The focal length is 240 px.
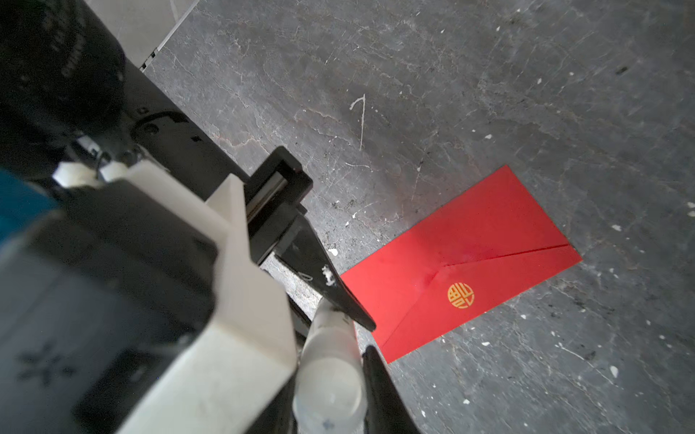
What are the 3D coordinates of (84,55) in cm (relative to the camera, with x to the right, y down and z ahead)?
(-8.6, -5.3, 8.5)

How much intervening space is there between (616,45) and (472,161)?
159 mm

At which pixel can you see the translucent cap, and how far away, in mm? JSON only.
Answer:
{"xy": [328, 378], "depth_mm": 76}

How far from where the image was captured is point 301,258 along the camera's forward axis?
115 millimetres

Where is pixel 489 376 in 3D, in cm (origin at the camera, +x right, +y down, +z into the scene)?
(16.4, 15.5, 25.2)

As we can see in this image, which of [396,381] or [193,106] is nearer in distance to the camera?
[396,381]

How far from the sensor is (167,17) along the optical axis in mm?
492

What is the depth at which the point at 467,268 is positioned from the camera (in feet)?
0.866

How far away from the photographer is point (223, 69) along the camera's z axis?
40.1cm

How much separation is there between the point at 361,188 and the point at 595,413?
11.92 inches

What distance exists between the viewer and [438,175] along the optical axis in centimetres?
28.2

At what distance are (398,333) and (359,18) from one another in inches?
15.11

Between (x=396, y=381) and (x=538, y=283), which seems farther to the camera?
(x=396, y=381)

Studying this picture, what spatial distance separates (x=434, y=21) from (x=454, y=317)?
326mm

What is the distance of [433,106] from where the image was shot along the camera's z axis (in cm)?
28.8

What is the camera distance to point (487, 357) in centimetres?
25.4

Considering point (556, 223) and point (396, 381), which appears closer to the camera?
point (556, 223)

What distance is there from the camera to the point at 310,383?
76 millimetres
